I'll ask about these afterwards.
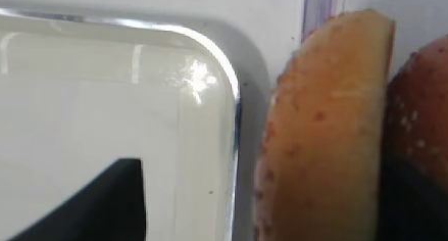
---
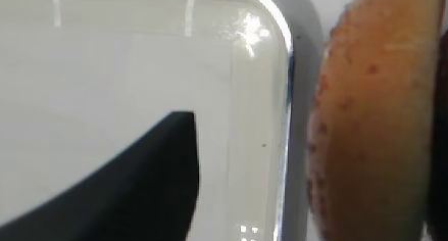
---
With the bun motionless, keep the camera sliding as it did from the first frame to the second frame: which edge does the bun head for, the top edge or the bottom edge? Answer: the top edge
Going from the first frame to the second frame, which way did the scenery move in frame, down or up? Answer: up
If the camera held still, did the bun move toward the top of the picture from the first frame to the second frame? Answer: yes
